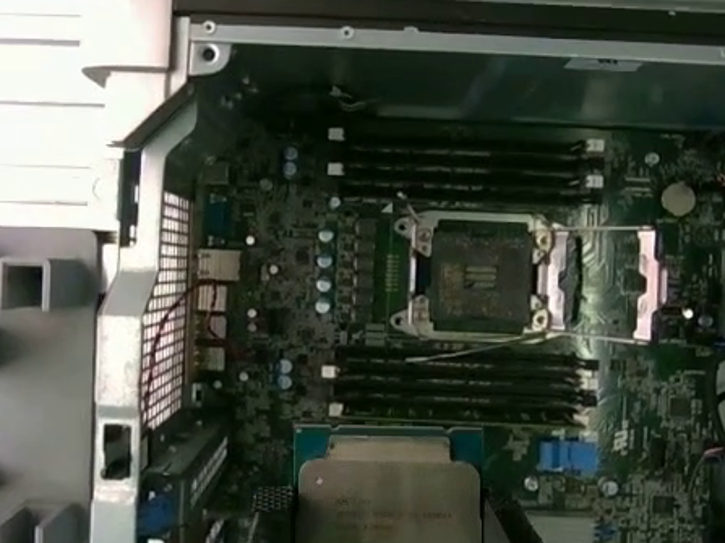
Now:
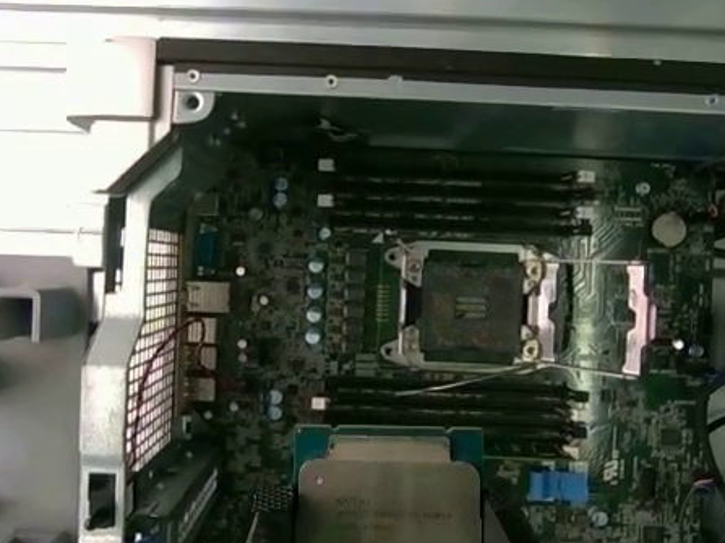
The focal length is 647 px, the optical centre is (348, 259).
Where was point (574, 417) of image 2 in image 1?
[585, 386]
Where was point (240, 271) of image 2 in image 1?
[250, 240]
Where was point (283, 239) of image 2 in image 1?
[292, 209]
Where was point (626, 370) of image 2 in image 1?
[637, 335]
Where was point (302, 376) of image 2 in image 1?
[311, 346]
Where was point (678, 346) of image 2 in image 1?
[688, 315]
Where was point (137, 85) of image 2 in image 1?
[153, 35]
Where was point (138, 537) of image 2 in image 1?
[152, 494]
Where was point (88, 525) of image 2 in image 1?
[104, 475]
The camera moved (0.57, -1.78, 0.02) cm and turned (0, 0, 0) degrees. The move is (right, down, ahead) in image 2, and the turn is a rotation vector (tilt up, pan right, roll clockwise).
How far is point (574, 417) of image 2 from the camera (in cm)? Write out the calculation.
Match in image 1: (585, 386)
Lens distortion: small
With the camera's turn undone = (585, 386) rotated by (0, 0, 0) degrees = (585, 386)
Shift in y = 386 - 417 = -31 px
Pixels from centre = 386 - 259 = 127 px
Depth = (focal length × move down - pixels from centre × move ahead) / shift = (647 × (-1.78) - 127 × 0.02) / (-31) = (-1151.66 - 2.54) / (-31) = -1154.2 / (-31) = 37.2 cm
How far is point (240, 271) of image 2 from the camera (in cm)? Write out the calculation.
Match in image 1: (250, 240)
Lens distortion: small
With the camera's turn undone = (250, 240) rotated by (0, 0, 0) degrees = (250, 240)
Shift in y = 240 - 271 = -31 px
Pixels from centre = 240 - 259 = -19 px
Depth = (focal length × move down - pixels from centre × move ahead) / shift = (647 × (-1.78) - (-19) × 0.02) / (-31) = (-1151.66 - (-0.38)) / (-31) = -1151.28 / (-31) = 37.1 cm
